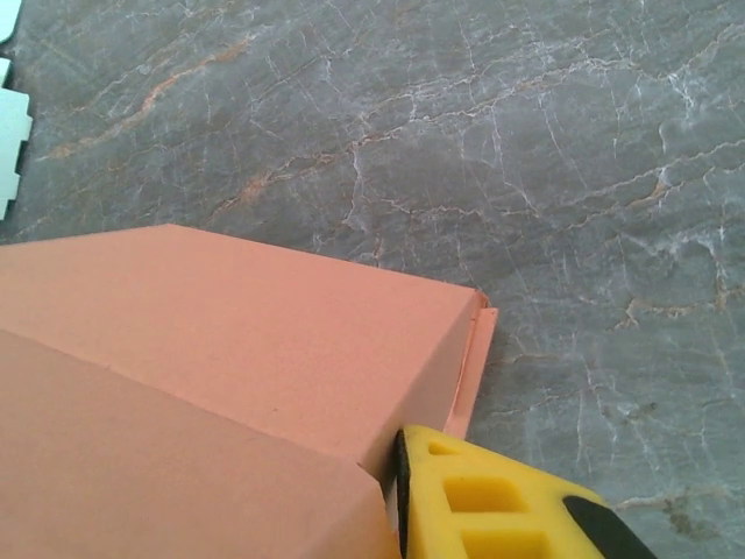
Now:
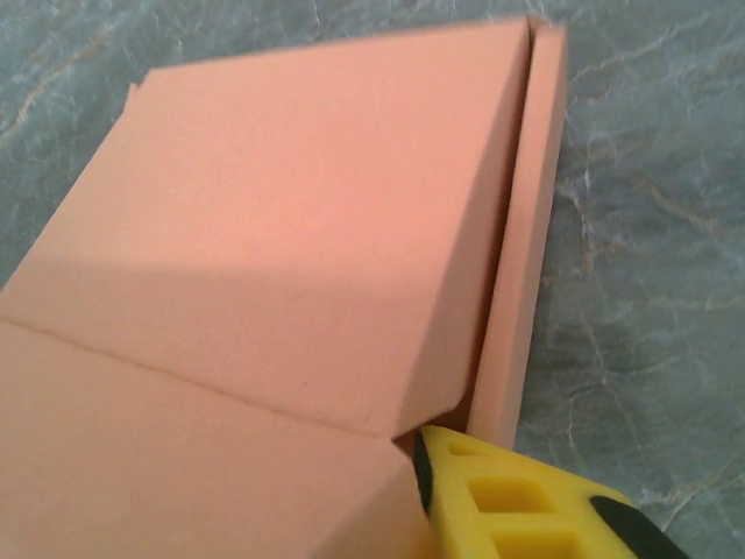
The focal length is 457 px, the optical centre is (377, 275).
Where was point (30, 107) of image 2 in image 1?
[158, 98]
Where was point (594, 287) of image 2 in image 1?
[724, 320]
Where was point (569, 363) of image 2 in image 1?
[701, 379]
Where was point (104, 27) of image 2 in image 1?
[244, 35]
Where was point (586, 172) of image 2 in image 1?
[719, 228]
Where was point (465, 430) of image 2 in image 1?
on the gripper
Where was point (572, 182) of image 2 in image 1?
[707, 234]
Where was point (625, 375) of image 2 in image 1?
out of view
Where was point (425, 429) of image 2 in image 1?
on the gripper
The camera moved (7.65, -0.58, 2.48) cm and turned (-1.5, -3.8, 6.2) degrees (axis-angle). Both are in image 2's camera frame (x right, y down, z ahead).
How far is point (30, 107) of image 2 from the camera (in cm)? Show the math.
Same point in image 1: (158, 98)
Lens distortion: small
With the camera's turn undone = (158, 98) rotated by (1.5, 3.8, -6.2) degrees = (174, 112)
Disparity in x = 174 - 30 = 144 px
Pixels from centre = 174 - 377 = -203 px
Depth = (focal length * move right - pixels from centre * move ahead) / disparity = (457 * 7.65 - (-203) * 2.48) / 144 = (3496.05 - (-503.44)) / 144 = 3999.49 / 144 = 27.8 cm
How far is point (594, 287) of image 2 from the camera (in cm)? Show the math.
Same point in image 1: (724, 320)
Lens distortion: small
With the camera's turn undone = (724, 320) rotated by (1.5, 3.8, -6.2) degrees = (776, 269)
Disparity in x = 776 - 594 = 182 px
Pixels from centre = 776 - 377 = 399 px
Depth = (focal length * move right - pixels from centre * move ahead) / disparity = (457 * 7.65 - 399 * 2.48) / 182 = (3496.05 - 989.52) / 182 = 2506.53 / 182 = 13.8 cm
